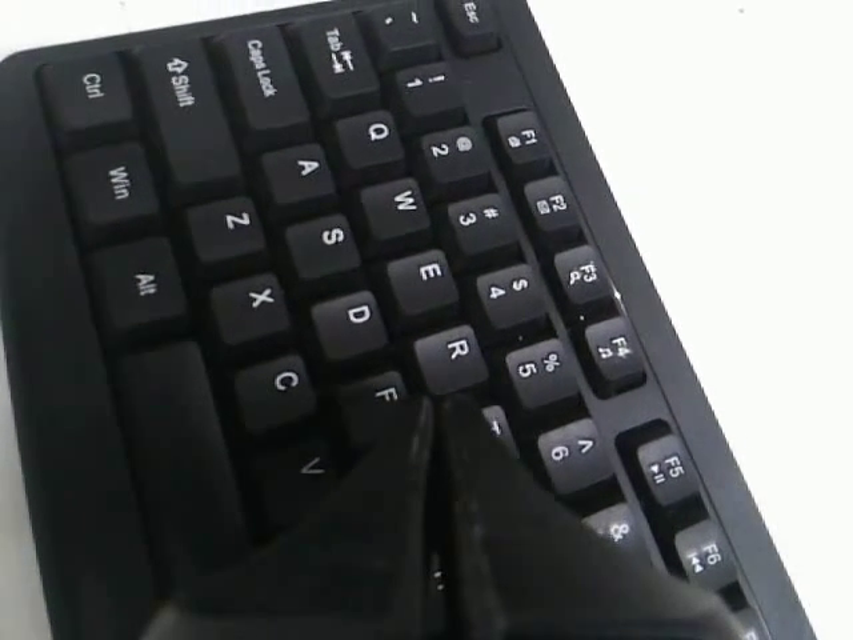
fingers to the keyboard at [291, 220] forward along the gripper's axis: 4.4 cm
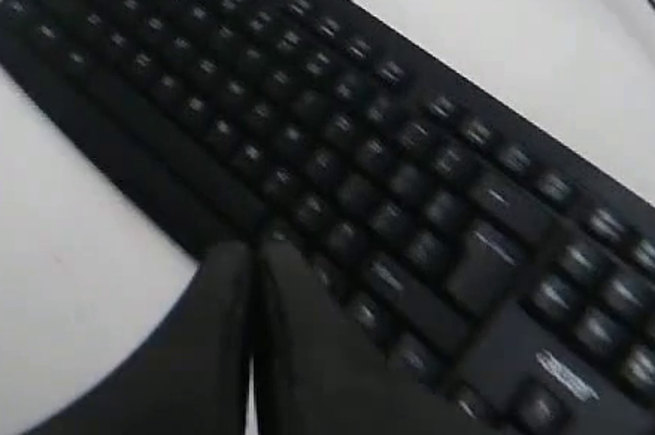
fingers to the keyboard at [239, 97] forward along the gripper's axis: 23.6 cm
